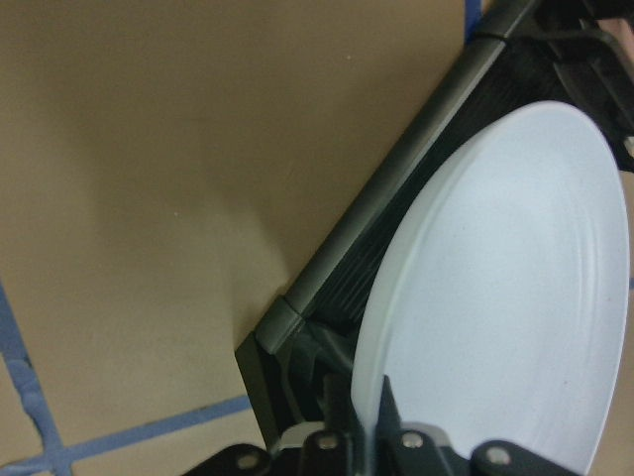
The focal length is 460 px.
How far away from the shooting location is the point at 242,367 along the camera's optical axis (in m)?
0.243

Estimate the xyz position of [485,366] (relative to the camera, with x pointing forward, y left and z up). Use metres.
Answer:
(0.214, -0.078, -0.059)

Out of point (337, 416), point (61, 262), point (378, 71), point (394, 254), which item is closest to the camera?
point (337, 416)

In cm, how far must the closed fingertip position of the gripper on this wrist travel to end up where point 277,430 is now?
6.6

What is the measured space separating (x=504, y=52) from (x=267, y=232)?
0.485 feet

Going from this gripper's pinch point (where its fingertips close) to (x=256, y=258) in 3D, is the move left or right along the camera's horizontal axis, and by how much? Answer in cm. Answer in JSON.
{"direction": "left", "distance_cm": 4.5}

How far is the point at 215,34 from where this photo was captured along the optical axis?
197 mm

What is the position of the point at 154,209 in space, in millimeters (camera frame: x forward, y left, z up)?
(210, 76, 14)

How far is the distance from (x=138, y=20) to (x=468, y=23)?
159 mm

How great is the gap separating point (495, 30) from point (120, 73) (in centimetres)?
17.8

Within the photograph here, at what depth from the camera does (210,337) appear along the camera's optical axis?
23.9 centimetres

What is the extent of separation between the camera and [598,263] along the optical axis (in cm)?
23.0

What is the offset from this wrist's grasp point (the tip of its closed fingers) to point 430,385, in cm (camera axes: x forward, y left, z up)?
(3.5, -3.5, -0.4)

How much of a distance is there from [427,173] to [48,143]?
0.171 metres

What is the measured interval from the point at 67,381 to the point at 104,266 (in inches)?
2.39

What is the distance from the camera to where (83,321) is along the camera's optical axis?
214 mm

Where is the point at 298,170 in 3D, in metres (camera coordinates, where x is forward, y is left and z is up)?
(0.228, 0.010, 0.035)

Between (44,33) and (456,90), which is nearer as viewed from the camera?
(44,33)

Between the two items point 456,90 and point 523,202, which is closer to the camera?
point 523,202

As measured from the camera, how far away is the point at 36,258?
0.199 metres

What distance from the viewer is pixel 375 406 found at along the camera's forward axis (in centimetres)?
13.2

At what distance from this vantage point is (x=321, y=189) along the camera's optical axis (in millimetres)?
235

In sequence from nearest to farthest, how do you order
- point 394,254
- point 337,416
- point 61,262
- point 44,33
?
point 337,416
point 394,254
point 44,33
point 61,262

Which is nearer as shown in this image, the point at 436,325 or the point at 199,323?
the point at 436,325

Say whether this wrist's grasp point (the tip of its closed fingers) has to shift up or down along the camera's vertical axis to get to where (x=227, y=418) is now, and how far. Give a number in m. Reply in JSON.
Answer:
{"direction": "down", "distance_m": 0.043}

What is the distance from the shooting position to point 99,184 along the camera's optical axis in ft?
0.654

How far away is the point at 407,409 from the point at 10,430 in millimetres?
187
